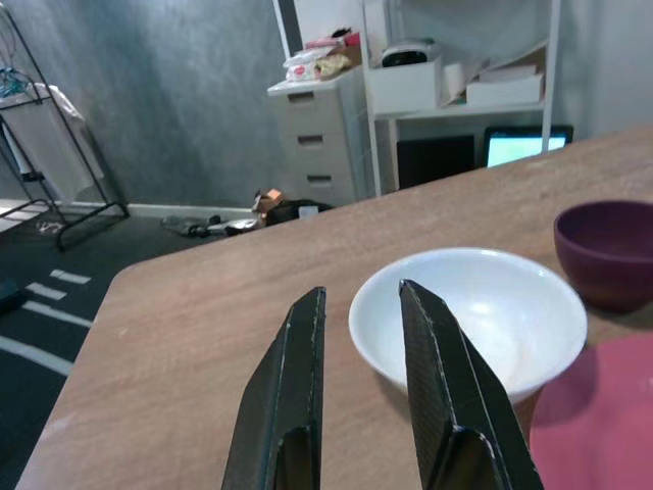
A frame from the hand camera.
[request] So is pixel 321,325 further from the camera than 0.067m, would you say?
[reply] yep
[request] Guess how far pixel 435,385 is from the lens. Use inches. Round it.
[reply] 3in
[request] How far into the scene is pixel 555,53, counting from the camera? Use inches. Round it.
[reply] 41in
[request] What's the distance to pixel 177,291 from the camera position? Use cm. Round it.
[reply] 50cm
